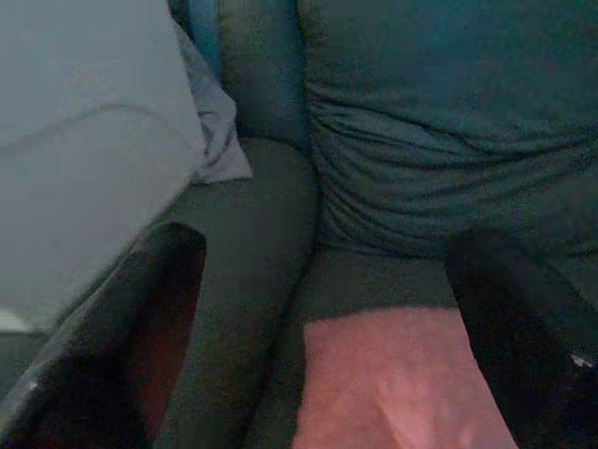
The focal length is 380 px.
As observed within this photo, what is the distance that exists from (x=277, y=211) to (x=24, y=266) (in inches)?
11.48

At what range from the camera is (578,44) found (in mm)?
459

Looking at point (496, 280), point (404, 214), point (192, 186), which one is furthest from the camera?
point (404, 214)

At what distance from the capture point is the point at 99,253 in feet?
1.107

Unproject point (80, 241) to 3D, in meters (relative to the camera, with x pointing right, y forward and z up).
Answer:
(-0.186, 0.316, -0.015)

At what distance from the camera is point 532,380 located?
66 mm

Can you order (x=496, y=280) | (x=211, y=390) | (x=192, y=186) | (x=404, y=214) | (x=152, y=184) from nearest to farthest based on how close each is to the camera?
1. (x=496, y=280)
2. (x=211, y=390)
3. (x=152, y=184)
4. (x=192, y=186)
5. (x=404, y=214)

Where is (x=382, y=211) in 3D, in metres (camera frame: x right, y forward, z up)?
(0.120, 0.572, 0.019)

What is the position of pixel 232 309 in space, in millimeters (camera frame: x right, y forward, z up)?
(-68, 366, -82)

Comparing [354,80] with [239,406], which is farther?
[354,80]

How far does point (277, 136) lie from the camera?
632mm

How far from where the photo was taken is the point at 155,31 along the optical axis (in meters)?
0.412

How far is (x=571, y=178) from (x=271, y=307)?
44.3 centimetres

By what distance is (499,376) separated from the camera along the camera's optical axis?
7.6 centimetres

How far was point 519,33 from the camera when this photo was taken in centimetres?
45.9

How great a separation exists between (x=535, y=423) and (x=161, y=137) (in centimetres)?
43.1

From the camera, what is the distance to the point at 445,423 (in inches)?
9.93

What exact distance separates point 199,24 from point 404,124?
14.89 inches

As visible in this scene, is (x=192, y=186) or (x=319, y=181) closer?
(x=192, y=186)

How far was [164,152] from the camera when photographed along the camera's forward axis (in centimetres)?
43.0

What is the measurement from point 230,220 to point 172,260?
1.230 feet

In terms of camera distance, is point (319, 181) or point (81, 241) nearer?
point (81, 241)

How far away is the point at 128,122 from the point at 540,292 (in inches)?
15.21
